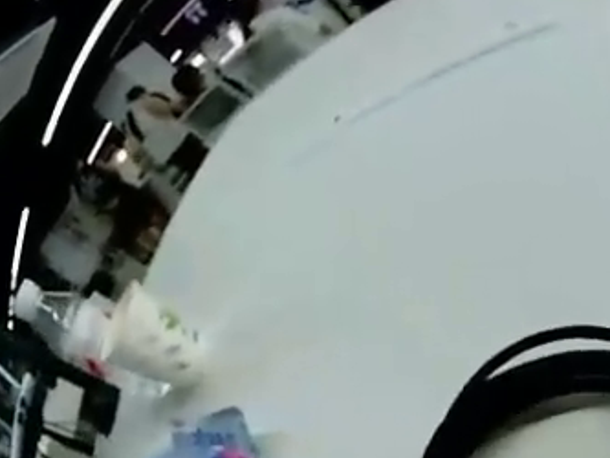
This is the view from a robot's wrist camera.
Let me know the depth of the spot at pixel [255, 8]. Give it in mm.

2108

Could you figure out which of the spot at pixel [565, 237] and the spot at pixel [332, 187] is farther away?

spot at pixel [332, 187]

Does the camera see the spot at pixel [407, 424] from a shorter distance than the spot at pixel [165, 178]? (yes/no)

Yes

